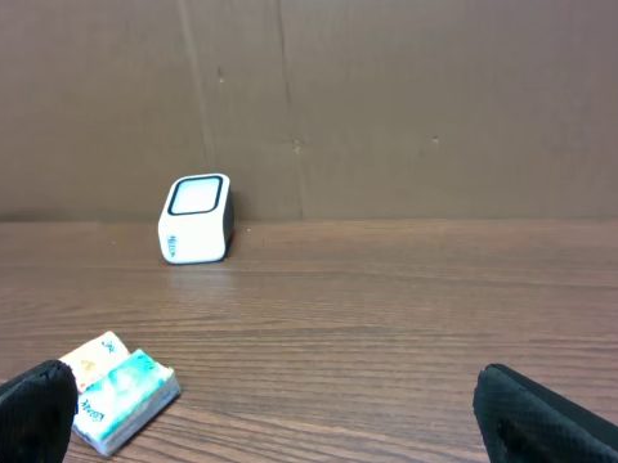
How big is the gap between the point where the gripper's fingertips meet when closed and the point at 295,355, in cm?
29.6

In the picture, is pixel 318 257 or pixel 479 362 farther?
pixel 318 257

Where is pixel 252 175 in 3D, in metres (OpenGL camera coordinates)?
(-0.089, 0.088, -0.655)

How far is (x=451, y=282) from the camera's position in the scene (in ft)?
1.532

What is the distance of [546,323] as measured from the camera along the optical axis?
393mm

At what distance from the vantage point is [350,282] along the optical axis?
1.590ft

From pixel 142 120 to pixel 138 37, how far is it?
0.123 meters

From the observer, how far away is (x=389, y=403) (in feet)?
1.064

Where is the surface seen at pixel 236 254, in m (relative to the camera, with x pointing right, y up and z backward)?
(-0.102, -0.031, -0.577)

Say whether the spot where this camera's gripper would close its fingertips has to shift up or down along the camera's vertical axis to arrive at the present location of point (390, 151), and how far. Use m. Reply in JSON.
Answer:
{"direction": "up", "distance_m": 0.147}

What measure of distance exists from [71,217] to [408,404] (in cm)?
72.9

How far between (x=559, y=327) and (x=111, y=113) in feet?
2.214

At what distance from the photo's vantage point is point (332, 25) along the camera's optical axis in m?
0.538

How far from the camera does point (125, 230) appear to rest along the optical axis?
69.9cm

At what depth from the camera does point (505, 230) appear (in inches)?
22.38

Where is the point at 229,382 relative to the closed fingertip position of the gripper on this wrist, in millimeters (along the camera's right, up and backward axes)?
(-61, -96, -261)

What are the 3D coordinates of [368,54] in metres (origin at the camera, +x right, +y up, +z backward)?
(0.077, 0.229, -0.545)

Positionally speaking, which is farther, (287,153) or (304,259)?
(287,153)

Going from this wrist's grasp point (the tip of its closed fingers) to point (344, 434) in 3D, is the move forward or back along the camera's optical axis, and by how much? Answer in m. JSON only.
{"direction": "forward", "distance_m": 0.207}

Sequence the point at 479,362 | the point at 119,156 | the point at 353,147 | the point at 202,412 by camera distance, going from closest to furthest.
the point at 202,412 → the point at 479,362 → the point at 353,147 → the point at 119,156

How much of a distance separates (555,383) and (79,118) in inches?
29.32

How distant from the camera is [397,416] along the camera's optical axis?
0.313 meters

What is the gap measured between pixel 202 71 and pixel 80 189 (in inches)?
13.66

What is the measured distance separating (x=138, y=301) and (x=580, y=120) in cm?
57.8

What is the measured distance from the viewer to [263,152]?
2.083 ft

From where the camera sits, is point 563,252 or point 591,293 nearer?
point 591,293

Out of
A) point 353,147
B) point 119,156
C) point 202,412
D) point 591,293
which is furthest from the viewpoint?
point 119,156
